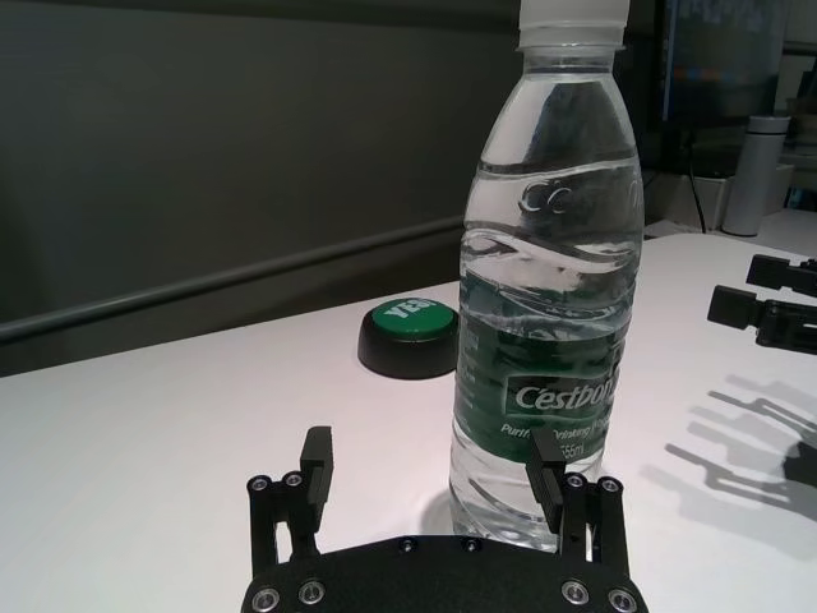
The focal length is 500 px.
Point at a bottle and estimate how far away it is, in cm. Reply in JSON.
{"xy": [554, 216], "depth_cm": 15.9}
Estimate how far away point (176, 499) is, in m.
0.272
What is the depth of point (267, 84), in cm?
86.1
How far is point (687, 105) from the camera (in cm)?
96.2
